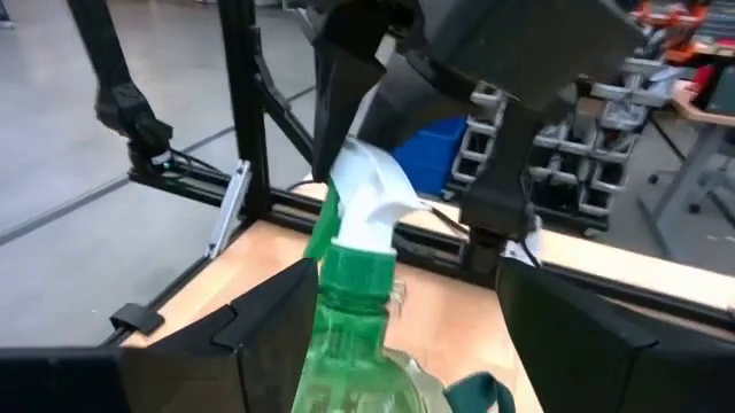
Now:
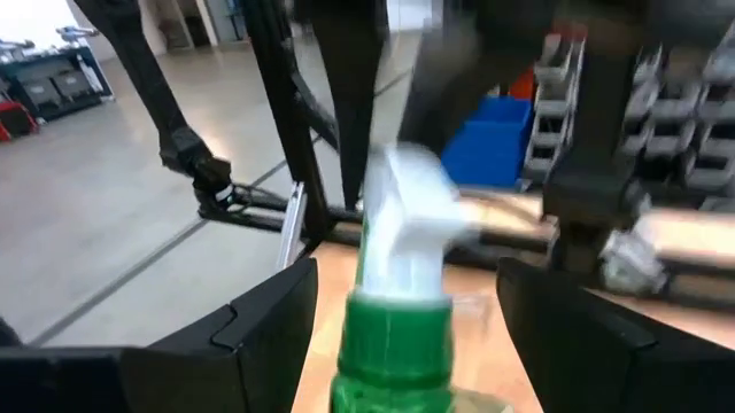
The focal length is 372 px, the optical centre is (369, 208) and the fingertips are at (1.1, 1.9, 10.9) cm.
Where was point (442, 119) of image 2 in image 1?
[397, 130]
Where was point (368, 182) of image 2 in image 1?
[339, 169]
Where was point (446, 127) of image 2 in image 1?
[398, 137]
